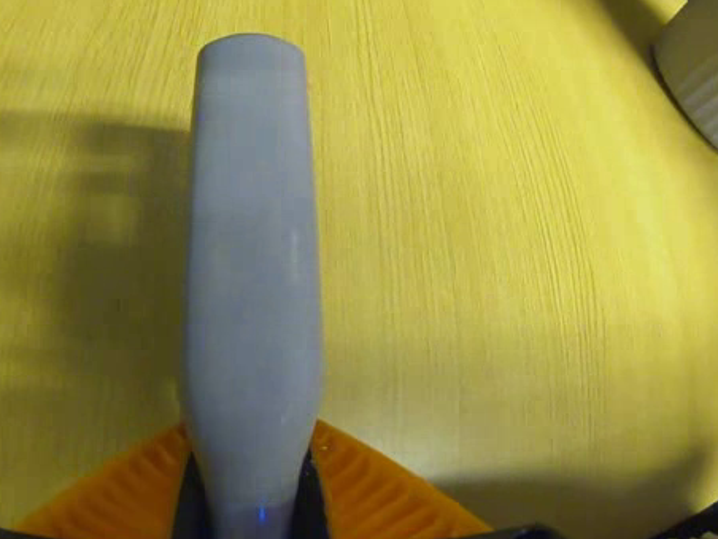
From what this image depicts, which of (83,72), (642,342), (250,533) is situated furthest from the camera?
(642,342)

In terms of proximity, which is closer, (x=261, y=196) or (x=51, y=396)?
(x=261, y=196)

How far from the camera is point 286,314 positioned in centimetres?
12.0

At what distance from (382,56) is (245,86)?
20.9 centimetres

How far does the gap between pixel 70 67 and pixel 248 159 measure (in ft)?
0.64

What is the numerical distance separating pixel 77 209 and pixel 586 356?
0.30m

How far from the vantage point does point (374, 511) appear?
102mm

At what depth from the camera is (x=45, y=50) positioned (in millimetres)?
230

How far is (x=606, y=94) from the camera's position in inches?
15.53

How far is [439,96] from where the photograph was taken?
317mm

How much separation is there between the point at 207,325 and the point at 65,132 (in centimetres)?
18.3

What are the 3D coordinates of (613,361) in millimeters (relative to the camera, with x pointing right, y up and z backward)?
(168, -73, -300)

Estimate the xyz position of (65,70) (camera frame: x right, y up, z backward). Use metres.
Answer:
(-0.164, 0.126, -0.232)

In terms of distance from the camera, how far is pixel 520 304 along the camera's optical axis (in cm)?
28.6

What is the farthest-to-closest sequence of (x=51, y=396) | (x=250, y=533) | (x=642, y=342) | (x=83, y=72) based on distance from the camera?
(x=642, y=342), (x=83, y=72), (x=51, y=396), (x=250, y=533)

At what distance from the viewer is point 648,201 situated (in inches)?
14.38

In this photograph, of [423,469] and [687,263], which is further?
[687,263]

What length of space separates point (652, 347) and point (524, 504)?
0.15 metres

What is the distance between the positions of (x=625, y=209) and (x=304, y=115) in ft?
0.99

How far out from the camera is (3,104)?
213 millimetres

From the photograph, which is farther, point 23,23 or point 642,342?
point 642,342

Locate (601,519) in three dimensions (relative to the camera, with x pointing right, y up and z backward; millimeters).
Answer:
(163, -185, -264)

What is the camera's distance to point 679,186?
0.39 meters
